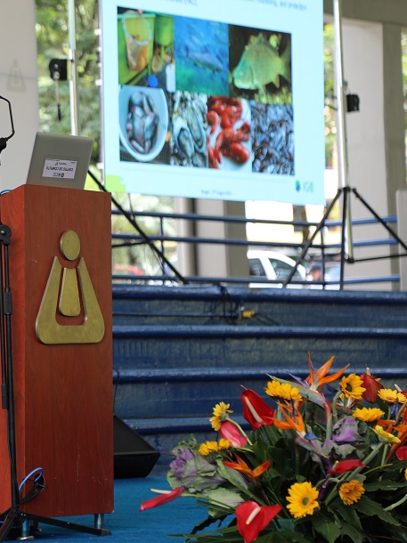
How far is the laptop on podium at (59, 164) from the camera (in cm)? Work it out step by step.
Endpoints: (30, 157), (89, 164)
Physical size ≈ 21.5 cm
Size in pixels = sqrt((89 - 30)^2 + (164 - 157)^2) = 59 px
Focal length ≈ 2460 px
Depth = focal length * physical size / size in pixels = 2460 * 21.5 / 59 = 896.4 cm
